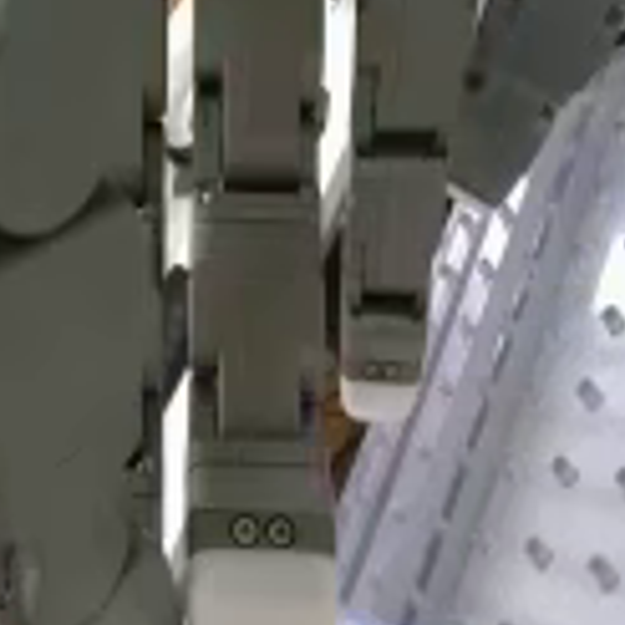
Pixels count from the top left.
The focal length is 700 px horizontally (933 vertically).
> hey which is further back, the spot at pixel (536, 449) or the spot at pixel (510, 251)
the spot at pixel (510, 251)
> I need to know if the spot at pixel (612, 205) is closer than 20 cm to the camera.
no
> Which is more close to camera, the spot at pixel (530, 236) or the spot at pixel (510, 464)?
the spot at pixel (510, 464)
